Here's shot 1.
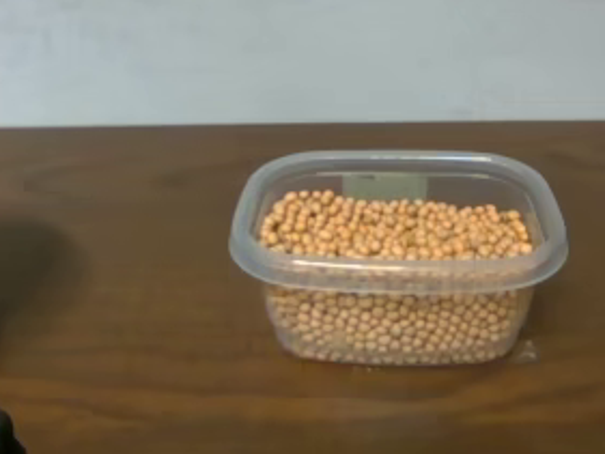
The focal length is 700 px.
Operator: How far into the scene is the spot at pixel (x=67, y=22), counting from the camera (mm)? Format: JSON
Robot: {"value_mm": 583}
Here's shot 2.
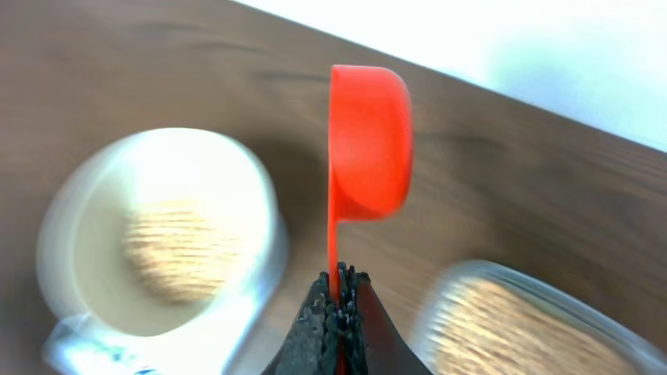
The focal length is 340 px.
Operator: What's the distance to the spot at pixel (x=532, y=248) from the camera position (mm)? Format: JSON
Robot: {"value_mm": 334}
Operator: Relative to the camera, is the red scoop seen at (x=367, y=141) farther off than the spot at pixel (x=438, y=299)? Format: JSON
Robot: {"value": false}
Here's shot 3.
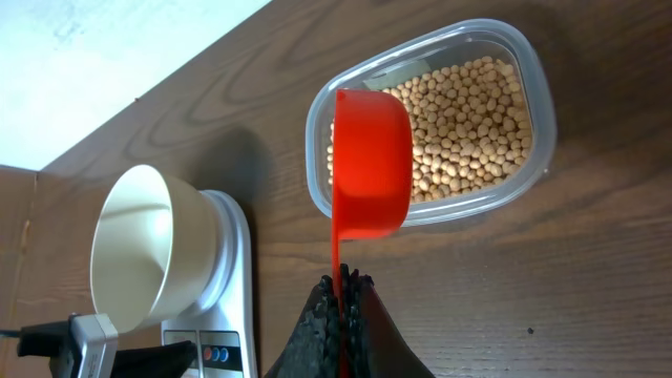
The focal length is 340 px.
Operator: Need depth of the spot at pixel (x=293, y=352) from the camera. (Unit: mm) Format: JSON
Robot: {"value_mm": 65}
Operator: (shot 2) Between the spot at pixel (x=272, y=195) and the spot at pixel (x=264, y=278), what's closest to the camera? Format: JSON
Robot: {"value": "spot at pixel (x=264, y=278)"}
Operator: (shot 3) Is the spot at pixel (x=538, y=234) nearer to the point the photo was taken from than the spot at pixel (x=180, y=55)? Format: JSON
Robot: {"value": true}
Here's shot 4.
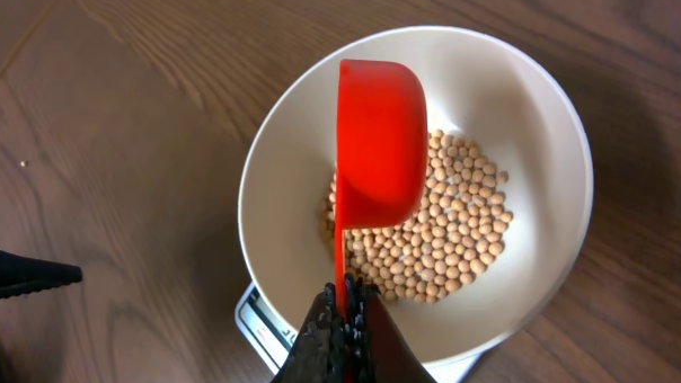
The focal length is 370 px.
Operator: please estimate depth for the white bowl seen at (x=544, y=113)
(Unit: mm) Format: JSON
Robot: {"value_mm": 160}
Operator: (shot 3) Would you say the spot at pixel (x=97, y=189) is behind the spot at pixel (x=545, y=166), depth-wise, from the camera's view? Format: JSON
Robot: {"value": true}
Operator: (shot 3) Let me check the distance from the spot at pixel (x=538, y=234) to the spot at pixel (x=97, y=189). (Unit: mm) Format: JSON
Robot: {"value_mm": 751}
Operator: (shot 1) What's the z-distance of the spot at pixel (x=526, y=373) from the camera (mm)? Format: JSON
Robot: {"value_mm": 339}
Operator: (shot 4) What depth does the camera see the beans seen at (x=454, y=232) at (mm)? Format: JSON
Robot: {"value_mm": 211}
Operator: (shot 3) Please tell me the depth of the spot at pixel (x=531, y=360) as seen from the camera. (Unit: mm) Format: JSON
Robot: {"value_mm": 217}
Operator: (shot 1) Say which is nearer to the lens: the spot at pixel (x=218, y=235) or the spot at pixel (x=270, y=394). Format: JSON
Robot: {"value": "spot at pixel (x=270, y=394)"}
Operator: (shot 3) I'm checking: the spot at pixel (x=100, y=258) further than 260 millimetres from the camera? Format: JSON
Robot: {"value": true}
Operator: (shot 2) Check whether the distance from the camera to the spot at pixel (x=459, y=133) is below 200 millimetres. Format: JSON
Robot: {"value": false}
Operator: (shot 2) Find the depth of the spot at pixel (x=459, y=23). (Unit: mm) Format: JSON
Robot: {"value_mm": 345}
